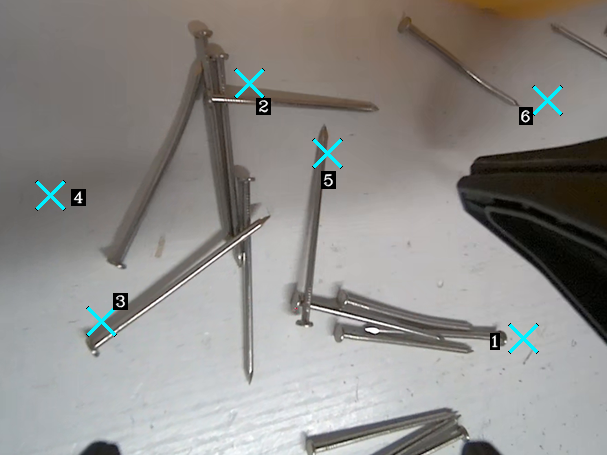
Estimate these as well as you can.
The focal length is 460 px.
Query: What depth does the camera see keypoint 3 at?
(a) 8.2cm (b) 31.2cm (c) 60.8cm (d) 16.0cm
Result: (d) 16.0cm
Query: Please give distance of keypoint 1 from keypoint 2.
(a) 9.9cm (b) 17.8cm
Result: (b) 17.8cm
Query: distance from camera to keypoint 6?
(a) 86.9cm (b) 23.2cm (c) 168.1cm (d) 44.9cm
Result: (b) 23.2cm
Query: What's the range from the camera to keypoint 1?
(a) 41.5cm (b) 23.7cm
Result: (b) 23.7cm
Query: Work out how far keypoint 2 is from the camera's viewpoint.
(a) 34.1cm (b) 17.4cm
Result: (b) 17.4cm
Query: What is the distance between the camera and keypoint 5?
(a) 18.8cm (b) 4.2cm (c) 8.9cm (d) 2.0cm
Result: (a) 18.8cm
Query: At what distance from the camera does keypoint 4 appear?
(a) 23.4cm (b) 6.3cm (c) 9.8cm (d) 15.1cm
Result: (d) 15.1cm
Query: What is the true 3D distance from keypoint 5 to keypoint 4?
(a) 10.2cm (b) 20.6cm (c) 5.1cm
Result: (a) 10.2cm
